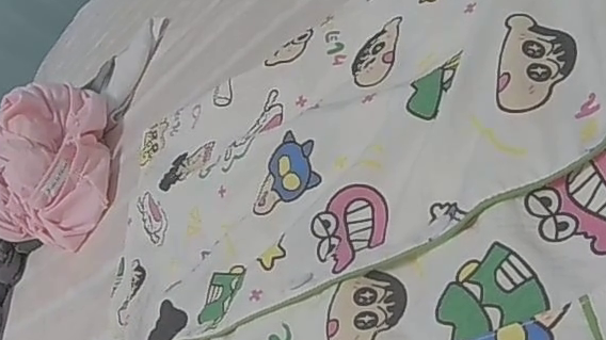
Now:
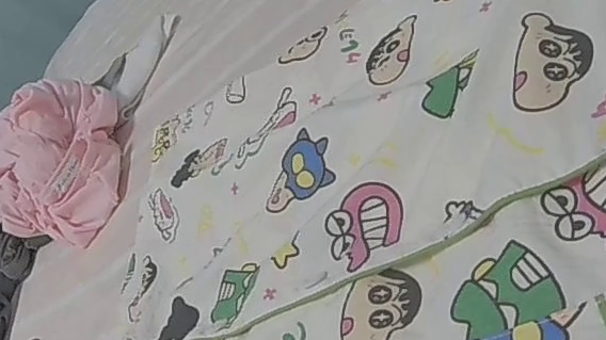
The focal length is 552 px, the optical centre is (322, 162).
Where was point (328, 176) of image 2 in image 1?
[314, 178]
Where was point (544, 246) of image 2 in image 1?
[528, 248]
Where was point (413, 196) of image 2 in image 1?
[398, 198]
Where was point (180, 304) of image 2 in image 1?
[168, 307]
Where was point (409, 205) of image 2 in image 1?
[393, 206]
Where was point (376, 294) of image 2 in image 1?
[361, 296]
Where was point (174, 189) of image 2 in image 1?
[162, 192]
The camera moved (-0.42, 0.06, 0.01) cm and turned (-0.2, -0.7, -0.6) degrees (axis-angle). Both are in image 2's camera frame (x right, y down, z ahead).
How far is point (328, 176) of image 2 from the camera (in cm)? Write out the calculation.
Match in image 1: (314, 178)
Lens distortion: small
Without the rotation = (314, 178) rotated by (0.2, 0.7, 0.6) degrees = (321, 176)
Shift in x = 321 − 328 = -7 px, too small to triangulate
Depth by eye ≈ 32.0 cm
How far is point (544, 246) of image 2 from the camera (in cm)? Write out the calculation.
Match in image 1: (528, 248)
Lens distortion: too large to triangulate
Depth by eye ≈ 20.5 cm
